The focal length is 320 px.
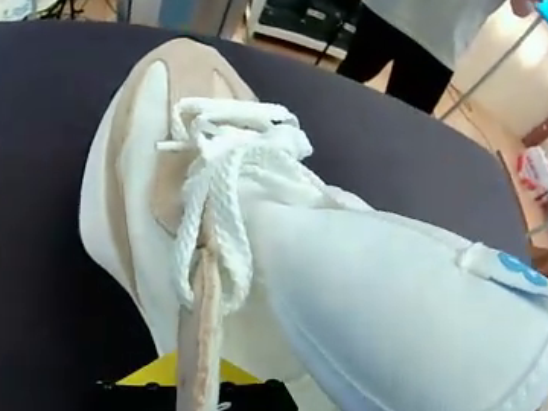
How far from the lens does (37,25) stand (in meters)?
0.299

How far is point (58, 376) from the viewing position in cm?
16.5

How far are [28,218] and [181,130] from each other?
0.637 ft

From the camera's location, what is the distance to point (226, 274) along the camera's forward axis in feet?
0.283

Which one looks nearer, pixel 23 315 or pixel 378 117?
pixel 23 315

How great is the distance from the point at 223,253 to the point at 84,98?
0.287 metres

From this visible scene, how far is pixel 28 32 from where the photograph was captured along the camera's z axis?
0.288 metres

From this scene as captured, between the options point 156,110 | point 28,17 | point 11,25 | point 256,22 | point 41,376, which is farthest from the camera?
point 256,22

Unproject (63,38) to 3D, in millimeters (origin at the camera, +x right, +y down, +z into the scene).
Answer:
(-249, -221, 303)

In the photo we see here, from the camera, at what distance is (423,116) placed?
1.764 ft

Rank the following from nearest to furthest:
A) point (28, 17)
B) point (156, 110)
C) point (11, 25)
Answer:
point (156, 110) → point (11, 25) → point (28, 17)

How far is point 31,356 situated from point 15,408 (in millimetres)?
45

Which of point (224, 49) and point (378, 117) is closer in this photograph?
point (224, 49)

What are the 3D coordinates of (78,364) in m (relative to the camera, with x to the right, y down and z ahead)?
(-0.133, 0.114, 0.176)

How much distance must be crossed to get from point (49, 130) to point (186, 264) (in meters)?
0.261

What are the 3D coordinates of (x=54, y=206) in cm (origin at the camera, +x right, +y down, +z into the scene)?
(-17.7, -0.2, 21.8)

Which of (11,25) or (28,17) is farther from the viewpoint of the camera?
(28,17)

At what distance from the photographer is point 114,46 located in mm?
326

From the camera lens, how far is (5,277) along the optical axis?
0.578 feet

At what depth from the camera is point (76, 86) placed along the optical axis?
0.279 meters

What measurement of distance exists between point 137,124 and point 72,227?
0.159 metres

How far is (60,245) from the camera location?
207mm

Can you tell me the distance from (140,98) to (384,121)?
0.421 meters
